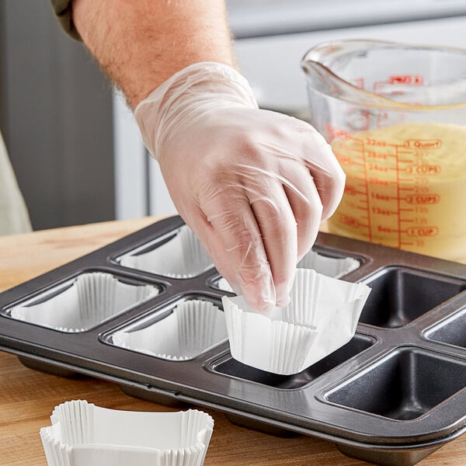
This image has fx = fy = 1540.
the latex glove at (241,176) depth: 34.6 in
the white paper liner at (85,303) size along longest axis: 3.7 in
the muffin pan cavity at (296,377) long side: 3.8 in
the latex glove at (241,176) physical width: 3.6 in
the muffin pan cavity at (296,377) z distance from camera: 36.1 in
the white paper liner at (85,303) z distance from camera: 39.1 in
